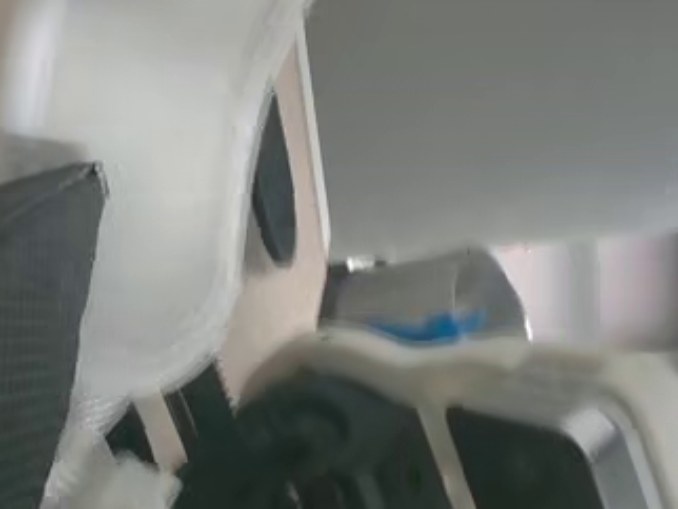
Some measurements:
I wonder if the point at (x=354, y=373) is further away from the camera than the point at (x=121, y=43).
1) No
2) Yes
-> 2
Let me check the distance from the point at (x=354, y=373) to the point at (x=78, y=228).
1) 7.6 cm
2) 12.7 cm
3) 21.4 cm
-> 2
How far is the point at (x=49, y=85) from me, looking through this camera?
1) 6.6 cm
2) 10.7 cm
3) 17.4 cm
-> 2
